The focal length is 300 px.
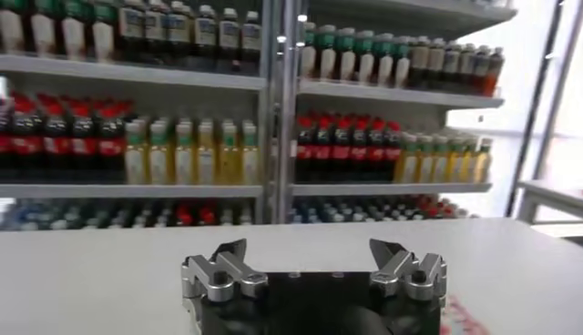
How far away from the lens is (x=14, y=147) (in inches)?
33.44

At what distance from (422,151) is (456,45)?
0.436m

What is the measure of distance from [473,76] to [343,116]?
0.534 metres

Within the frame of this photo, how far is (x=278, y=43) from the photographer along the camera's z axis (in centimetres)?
87.5

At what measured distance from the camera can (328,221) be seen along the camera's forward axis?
116.8cm

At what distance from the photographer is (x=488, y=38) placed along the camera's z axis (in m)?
1.737

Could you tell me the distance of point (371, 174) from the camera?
3.762 ft

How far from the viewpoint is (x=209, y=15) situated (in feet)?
3.036

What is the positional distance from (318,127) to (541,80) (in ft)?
5.944

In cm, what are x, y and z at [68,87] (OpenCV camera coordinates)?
(-84.1, -31.8, 112.4)

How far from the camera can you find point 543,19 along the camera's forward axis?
182.5cm

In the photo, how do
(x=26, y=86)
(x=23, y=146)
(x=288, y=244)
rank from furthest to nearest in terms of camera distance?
(x=26, y=86), (x=23, y=146), (x=288, y=244)

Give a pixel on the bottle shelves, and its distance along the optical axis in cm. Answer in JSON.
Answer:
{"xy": [273, 137], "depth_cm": 93.4}

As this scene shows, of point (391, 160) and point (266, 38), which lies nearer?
point (266, 38)

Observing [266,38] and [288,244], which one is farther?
[266,38]

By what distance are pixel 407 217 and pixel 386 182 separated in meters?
0.208

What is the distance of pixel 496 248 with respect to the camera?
55.2 centimetres

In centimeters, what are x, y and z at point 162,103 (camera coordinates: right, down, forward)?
(-52.2, -27.8, 121.3)
